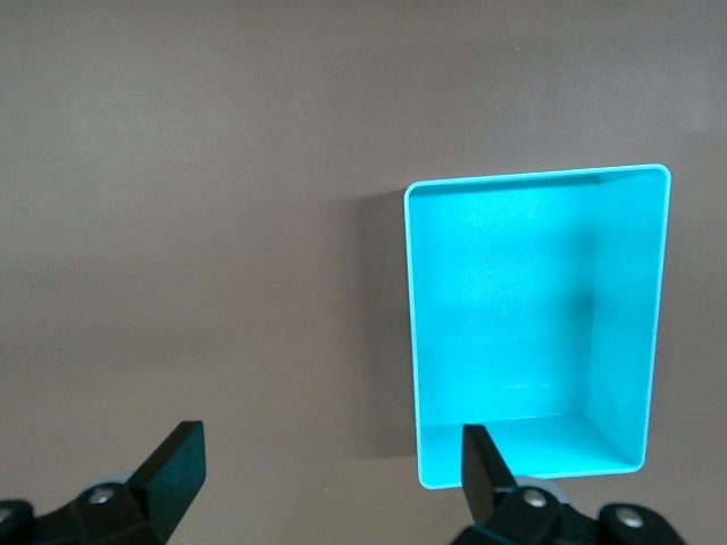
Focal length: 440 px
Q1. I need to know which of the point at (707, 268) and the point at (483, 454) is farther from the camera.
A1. The point at (707, 268)

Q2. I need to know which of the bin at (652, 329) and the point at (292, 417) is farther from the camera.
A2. The point at (292, 417)

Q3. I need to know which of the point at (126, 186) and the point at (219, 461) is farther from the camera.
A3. The point at (219, 461)

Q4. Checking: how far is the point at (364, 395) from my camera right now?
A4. 54.1 centimeters

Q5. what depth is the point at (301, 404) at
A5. 54.2 centimeters

